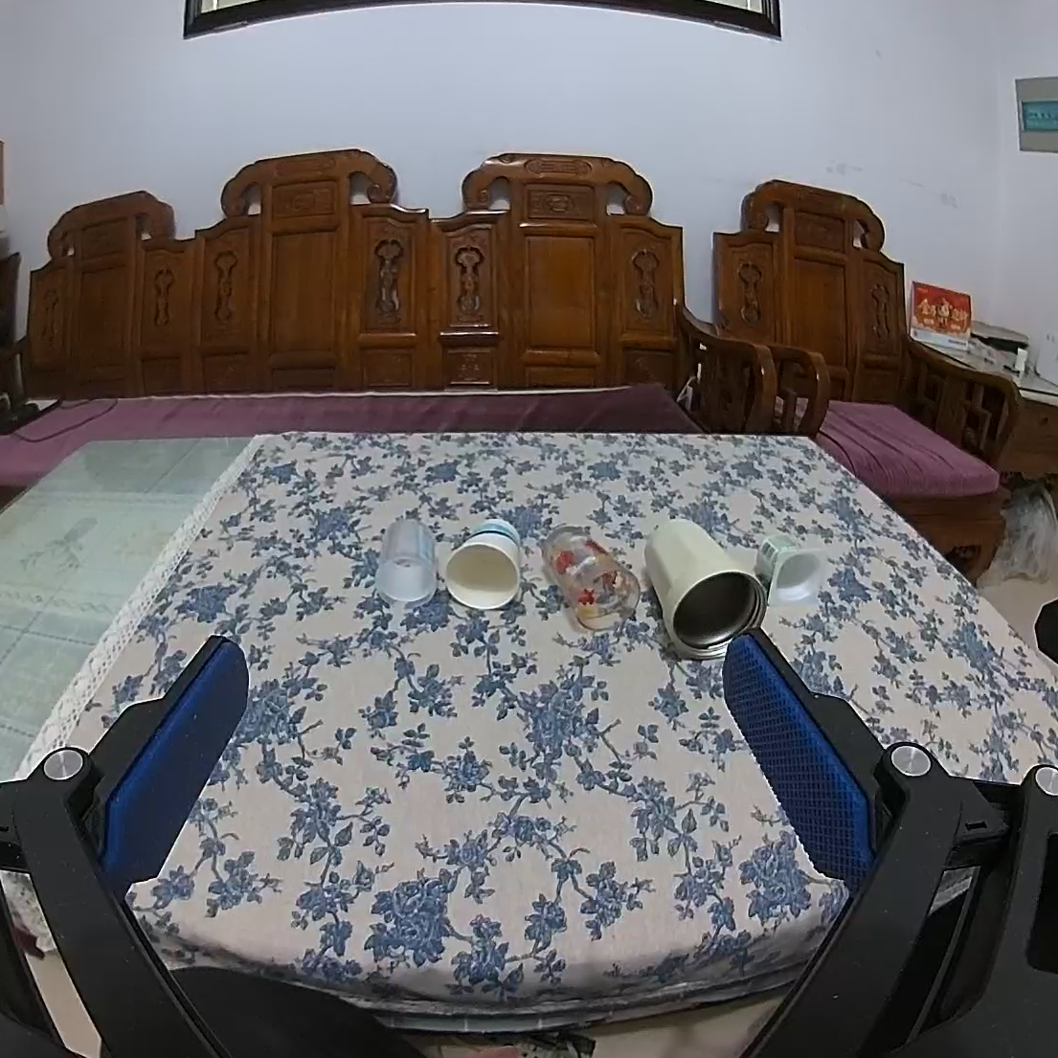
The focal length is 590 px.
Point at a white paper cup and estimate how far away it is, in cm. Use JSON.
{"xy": [483, 574], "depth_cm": 54.7}
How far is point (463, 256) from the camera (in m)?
1.517
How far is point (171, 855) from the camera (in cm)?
28.8
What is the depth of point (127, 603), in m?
0.528
